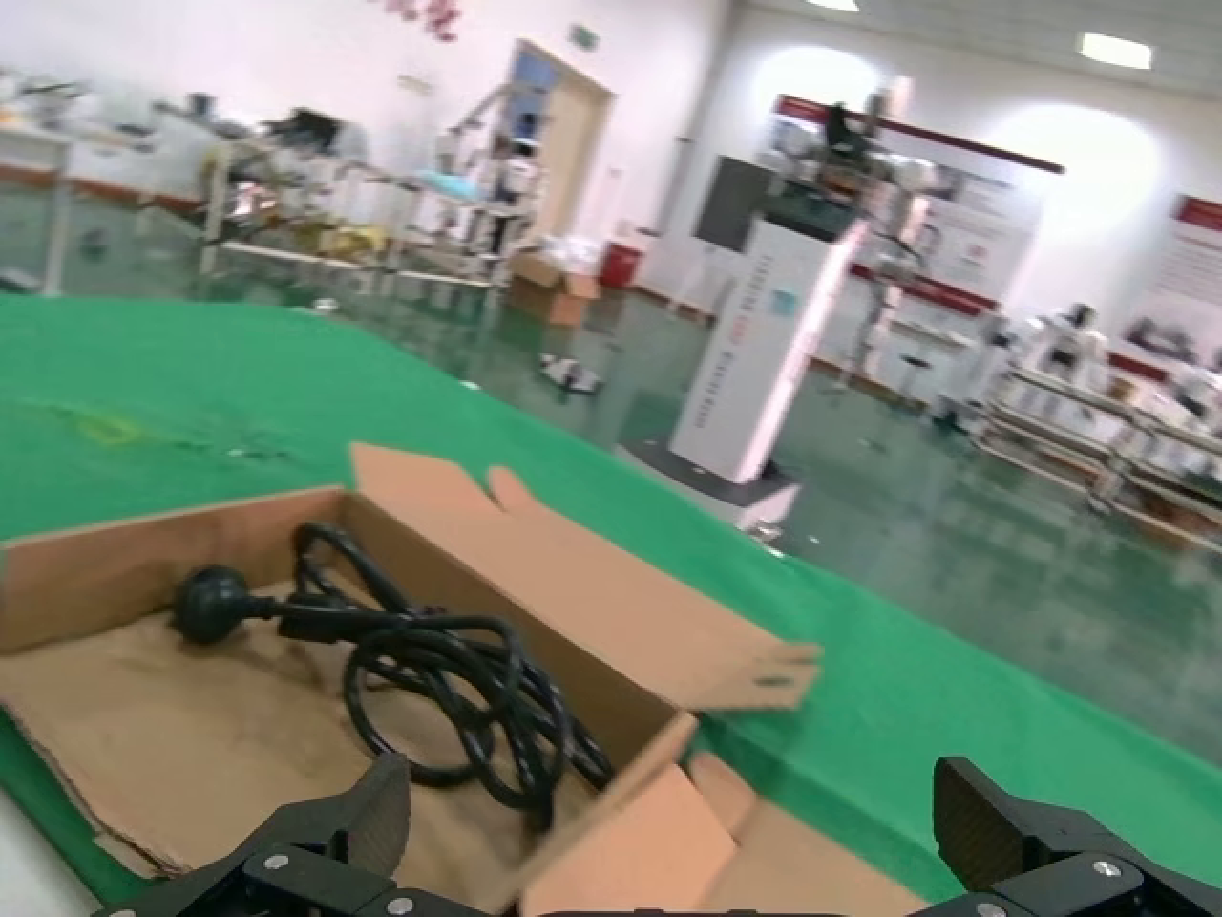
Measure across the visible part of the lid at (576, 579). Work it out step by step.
Physical span ≈ 30.9 cm
Edge pixels: (353, 453), (794, 704)
Span in the image = √((794 − 353)² + (704 − 453)²) = 507 px
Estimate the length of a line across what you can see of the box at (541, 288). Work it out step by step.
Physical span ≈ 59.0 cm
Edge pixels: (513, 277), (585, 306)
Span in the image = √((585 − 513)² + (306 − 277)²) = 78 px
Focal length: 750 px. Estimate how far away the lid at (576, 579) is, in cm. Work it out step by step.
Distance = focal length × physical span / span in the image = 750 × 30.9 / 507 = 45.7 cm
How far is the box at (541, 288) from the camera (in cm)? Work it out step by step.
Distance = focal length × physical span / span in the image = 750 × 59.0 / 78 = 567.3 cm
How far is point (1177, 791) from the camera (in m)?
0.54
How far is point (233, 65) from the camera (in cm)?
436.0
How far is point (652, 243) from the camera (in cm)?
647.8
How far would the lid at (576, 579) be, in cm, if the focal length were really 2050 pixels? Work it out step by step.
Distance = focal length × physical span / span in the image = 2050 × 30.9 / 507 = 124.9 cm
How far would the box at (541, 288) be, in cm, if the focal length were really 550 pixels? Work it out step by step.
Distance = focal length × physical span / span in the image = 550 × 59.0 / 78 = 416.0 cm
